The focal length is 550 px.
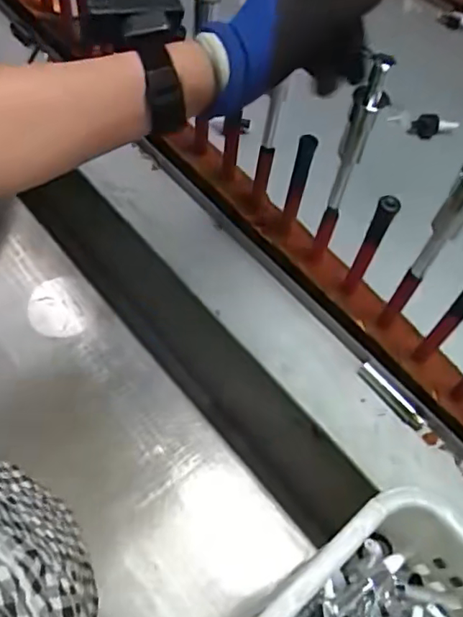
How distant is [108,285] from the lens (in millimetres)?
811

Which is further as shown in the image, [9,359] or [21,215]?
[21,215]

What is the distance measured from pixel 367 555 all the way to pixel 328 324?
0.232 metres

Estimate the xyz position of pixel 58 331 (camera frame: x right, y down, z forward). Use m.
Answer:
(-0.239, 0.031, 0.764)

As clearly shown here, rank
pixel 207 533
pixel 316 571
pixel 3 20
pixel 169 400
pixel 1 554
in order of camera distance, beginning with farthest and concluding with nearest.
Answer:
pixel 3 20 > pixel 169 400 > pixel 207 533 > pixel 316 571 > pixel 1 554

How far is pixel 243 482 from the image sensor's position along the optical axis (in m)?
0.682

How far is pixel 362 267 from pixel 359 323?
0.199 feet

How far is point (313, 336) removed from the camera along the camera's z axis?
1.912 ft

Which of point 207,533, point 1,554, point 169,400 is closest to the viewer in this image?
point 1,554

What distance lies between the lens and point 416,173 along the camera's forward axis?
0.857 meters

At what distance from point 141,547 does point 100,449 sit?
0.418ft

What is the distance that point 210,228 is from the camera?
2.160ft

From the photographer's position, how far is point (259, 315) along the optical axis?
1.961ft

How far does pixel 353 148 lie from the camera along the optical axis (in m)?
0.474

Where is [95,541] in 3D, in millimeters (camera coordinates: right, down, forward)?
(-154, 264, 634)

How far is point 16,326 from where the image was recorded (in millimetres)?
765

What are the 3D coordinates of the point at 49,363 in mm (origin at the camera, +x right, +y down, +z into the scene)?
(-245, 74, 744)

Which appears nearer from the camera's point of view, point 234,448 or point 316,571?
point 316,571

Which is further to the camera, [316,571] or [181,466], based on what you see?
[181,466]

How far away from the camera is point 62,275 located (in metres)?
0.815

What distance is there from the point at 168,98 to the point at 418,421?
383mm

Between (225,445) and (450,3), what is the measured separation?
999mm

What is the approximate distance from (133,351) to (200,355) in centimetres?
9.8
